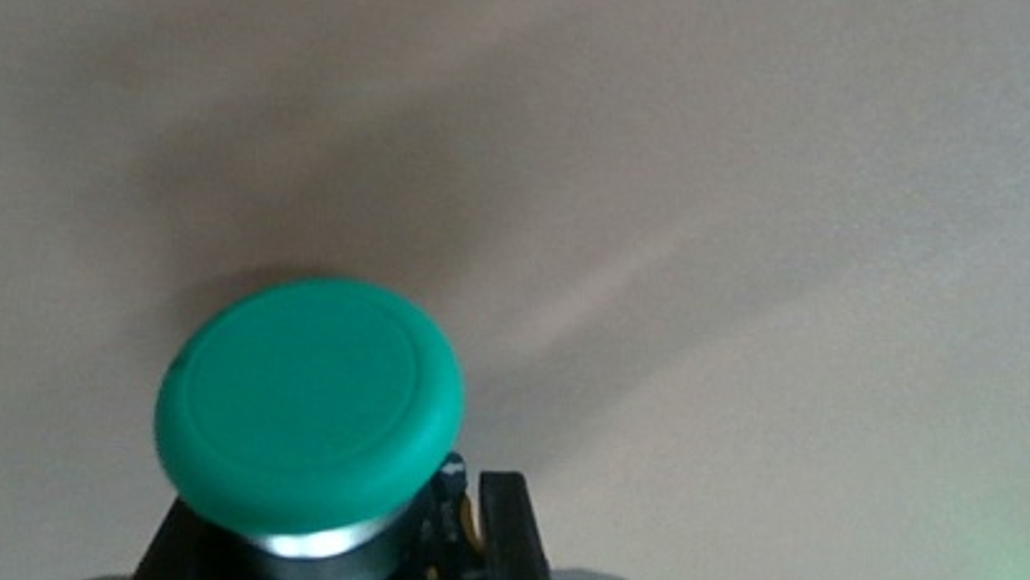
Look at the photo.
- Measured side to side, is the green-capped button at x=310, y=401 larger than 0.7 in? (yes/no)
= yes
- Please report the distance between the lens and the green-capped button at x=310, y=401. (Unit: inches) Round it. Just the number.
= 5
